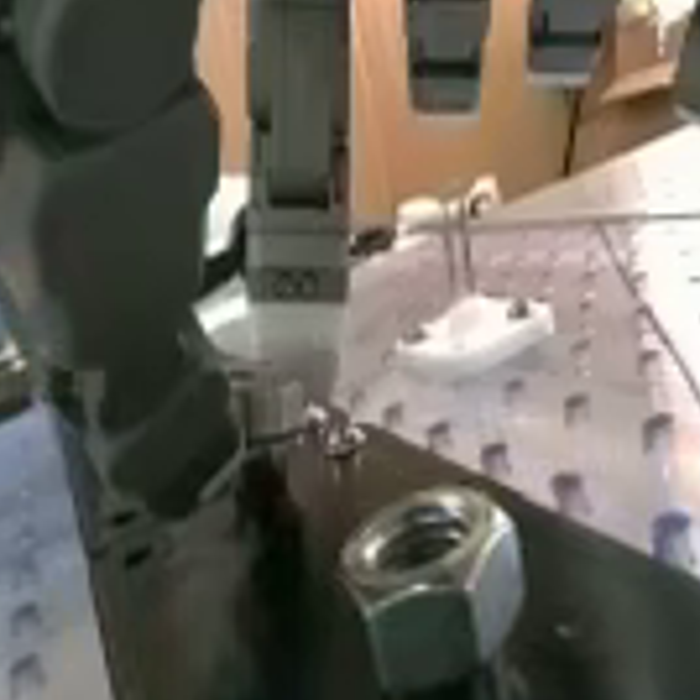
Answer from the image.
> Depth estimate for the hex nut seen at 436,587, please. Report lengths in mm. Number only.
72
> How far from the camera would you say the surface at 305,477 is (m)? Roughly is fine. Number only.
0.16
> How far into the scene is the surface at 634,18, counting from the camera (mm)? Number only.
2989
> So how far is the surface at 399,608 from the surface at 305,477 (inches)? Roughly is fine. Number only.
4
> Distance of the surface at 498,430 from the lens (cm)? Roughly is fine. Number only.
17
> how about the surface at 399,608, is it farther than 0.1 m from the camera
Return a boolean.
False
